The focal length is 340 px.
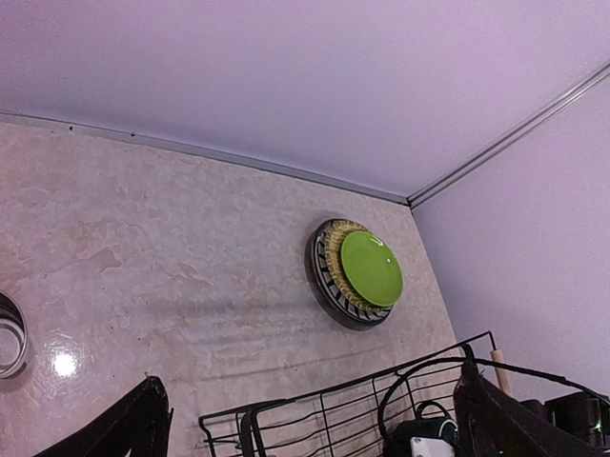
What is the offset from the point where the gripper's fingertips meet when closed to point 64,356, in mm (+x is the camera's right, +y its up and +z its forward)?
(-257, -84, 180)

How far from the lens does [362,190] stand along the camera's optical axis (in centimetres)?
83.4

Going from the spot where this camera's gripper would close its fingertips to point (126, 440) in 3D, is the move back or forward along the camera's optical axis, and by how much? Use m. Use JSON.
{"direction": "back", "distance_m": 0.027}

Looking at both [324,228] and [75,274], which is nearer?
[75,274]

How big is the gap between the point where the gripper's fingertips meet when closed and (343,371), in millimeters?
453

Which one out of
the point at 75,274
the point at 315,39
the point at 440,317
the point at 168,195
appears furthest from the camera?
the point at 440,317

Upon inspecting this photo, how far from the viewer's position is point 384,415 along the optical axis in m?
0.51

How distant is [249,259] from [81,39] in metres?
0.39

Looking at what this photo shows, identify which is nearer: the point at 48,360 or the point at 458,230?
the point at 48,360

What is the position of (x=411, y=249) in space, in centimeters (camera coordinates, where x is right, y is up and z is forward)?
(26.7, -5.2, 82.6)

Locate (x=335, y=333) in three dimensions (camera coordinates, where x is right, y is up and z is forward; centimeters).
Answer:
(4.8, -17.1, 53.4)

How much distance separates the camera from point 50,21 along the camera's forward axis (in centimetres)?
26.5

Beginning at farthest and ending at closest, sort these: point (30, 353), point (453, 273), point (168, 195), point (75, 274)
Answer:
1. point (453, 273)
2. point (168, 195)
3. point (75, 274)
4. point (30, 353)

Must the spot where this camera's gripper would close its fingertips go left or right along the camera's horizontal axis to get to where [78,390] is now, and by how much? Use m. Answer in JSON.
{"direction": "left", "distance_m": 0.239}

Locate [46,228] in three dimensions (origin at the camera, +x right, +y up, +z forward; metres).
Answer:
(-0.310, 0.002, 0.319)

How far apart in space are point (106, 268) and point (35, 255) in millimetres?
91

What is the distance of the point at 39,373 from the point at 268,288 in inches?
13.19

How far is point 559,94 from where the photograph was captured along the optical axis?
25.08 inches

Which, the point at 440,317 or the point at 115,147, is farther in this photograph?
the point at 440,317

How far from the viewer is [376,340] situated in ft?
1.93

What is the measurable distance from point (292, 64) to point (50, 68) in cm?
34.8

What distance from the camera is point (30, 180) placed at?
32.3cm

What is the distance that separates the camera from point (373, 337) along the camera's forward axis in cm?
58.7

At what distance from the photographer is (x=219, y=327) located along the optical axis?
415 mm

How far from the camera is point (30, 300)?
0.899ft

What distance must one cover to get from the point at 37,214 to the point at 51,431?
24.9 cm

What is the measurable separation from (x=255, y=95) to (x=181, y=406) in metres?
0.45
